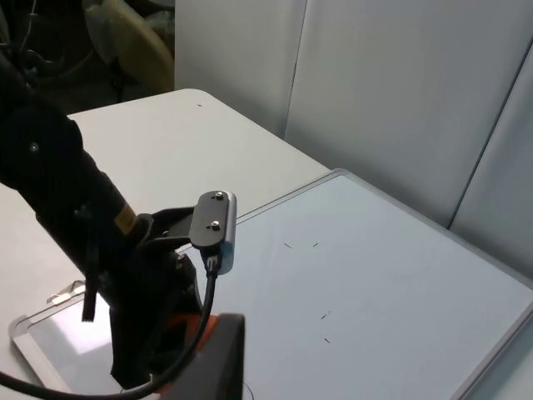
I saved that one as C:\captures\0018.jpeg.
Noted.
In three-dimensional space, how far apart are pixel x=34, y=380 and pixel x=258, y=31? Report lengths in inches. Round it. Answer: ~30 inches
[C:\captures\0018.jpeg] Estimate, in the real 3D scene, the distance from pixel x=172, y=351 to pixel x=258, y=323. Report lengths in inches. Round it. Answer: ~9 inches
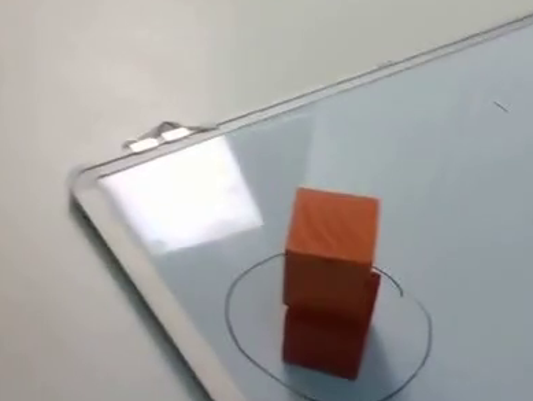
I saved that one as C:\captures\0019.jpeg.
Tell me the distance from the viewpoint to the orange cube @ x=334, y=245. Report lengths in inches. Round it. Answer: ~18 inches
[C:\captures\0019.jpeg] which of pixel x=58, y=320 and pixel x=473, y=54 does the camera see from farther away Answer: pixel x=473, y=54
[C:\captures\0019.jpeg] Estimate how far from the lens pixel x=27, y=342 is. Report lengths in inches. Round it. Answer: ~21 inches
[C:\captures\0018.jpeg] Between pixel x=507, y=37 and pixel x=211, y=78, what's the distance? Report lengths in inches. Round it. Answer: ~27 inches
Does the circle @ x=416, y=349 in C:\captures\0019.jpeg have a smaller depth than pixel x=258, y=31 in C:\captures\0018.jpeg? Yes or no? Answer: yes
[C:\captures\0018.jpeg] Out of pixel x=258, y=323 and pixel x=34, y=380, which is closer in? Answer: pixel x=34, y=380
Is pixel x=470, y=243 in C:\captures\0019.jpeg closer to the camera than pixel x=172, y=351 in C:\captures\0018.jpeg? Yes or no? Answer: no
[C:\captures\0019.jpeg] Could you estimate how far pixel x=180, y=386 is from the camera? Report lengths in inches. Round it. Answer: ~20 inches
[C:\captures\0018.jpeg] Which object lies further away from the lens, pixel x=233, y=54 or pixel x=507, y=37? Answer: pixel x=233, y=54
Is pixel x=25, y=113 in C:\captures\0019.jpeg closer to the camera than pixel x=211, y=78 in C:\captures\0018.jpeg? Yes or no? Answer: yes
